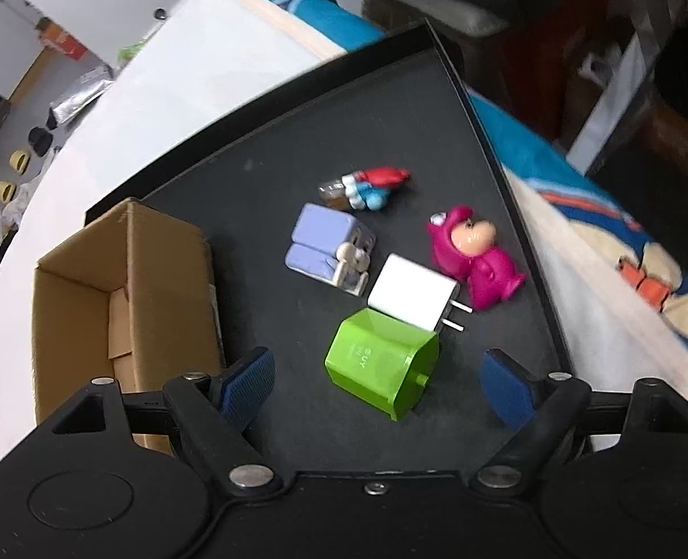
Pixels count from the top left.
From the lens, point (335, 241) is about 263 mm away.
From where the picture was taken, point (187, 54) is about 457 mm away.
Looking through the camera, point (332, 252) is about 263 mm away.
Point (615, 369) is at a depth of 211 mm.
